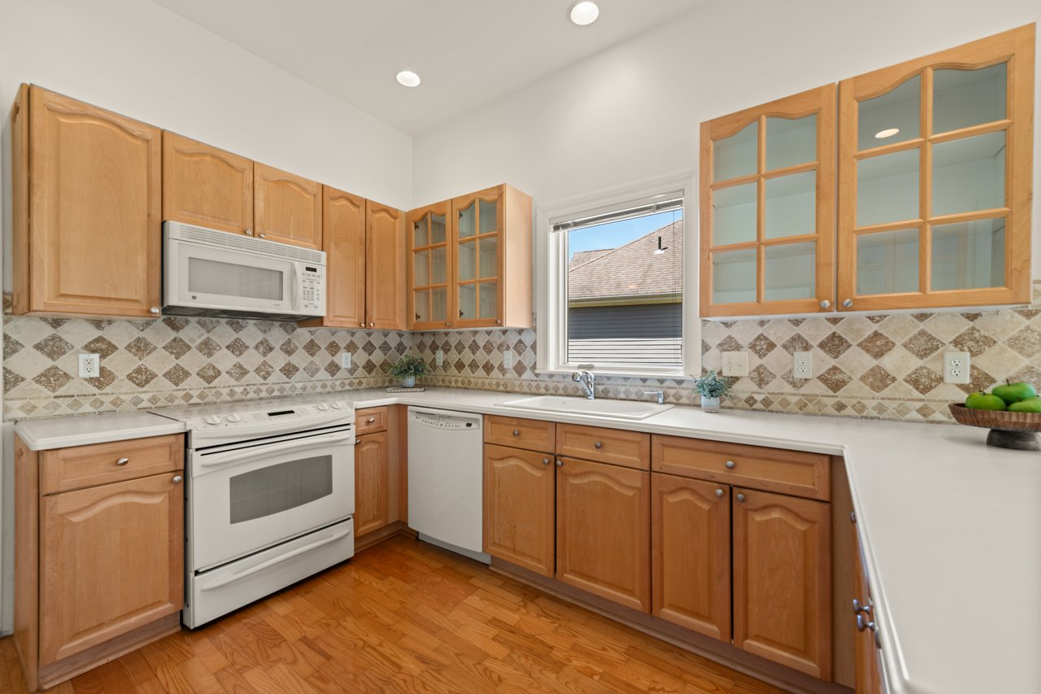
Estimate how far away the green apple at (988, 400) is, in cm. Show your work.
Opposite edges: (964, 402), (1006, 406)
Actual size ≈ 13.1 cm
Size in the image = √((1006 − 964)² + (406 − 402)²) = 42 px
Focal length ≈ 440 px
Distance = focal length × actual size ÷ size in the image = 440 × 13.1 ÷ 42 = 137.2 cm
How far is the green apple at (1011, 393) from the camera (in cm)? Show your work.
Opposite edges: (993, 395), (1031, 385)
Actual size ≈ 12.1 cm
Size in the image = √((1031 − 993)² + (395 − 385)²) = 39 px
Distance = focal length × actual size ÷ size in the image = 440 × 12.1 ÷ 39 = 136.5 cm
